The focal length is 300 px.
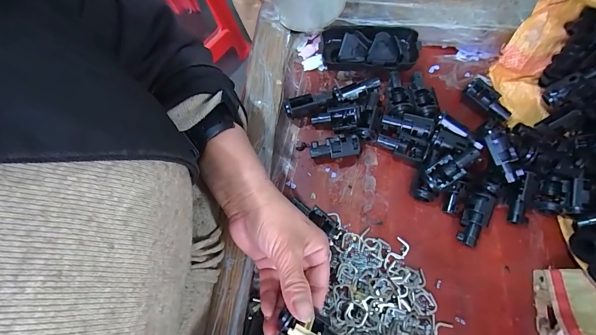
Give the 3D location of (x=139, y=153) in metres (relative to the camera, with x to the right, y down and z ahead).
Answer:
(-0.076, -0.007, 0.141)

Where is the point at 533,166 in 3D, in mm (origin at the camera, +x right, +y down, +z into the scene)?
(233, -1, 292)

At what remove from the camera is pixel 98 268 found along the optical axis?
124mm

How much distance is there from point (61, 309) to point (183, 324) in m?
0.137

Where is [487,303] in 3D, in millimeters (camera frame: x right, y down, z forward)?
(176, 127, 276)

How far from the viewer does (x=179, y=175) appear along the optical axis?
175mm

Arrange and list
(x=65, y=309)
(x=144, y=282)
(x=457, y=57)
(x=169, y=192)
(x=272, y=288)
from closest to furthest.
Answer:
(x=65, y=309) < (x=144, y=282) < (x=169, y=192) < (x=272, y=288) < (x=457, y=57)

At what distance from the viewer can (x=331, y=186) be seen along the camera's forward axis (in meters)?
0.316

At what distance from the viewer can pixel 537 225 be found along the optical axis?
0.295 m

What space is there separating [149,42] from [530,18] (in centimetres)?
37.5

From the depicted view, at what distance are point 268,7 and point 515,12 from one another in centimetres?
28.7

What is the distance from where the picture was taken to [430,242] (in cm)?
29.4

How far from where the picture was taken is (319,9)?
1.078ft

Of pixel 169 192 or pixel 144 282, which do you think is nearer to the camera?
pixel 144 282

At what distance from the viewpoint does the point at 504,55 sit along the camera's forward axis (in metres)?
0.328

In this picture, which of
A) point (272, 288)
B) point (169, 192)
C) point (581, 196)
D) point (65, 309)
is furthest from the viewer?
point (581, 196)

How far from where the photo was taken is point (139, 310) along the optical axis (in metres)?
0.135

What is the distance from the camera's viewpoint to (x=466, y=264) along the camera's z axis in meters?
0.287

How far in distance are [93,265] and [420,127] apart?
29.8 centimetres

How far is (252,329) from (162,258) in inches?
6.24

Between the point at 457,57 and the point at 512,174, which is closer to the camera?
the point at 512,174

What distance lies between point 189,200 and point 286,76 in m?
0.212
